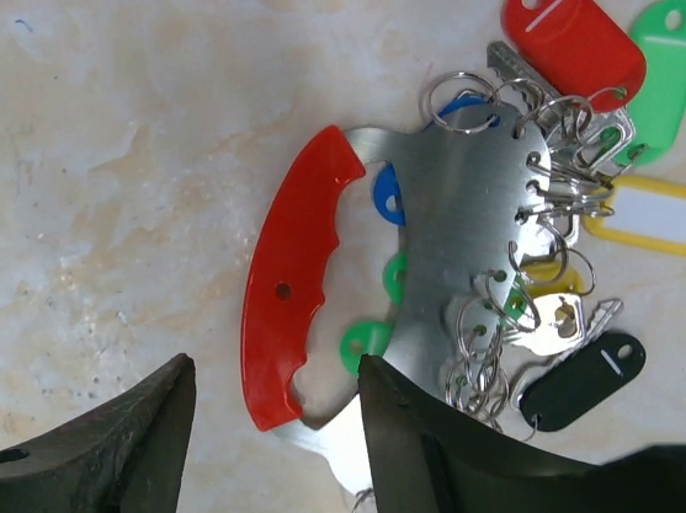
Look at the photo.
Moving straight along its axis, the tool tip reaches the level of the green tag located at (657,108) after 6.2cm.
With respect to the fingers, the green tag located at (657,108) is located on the right.
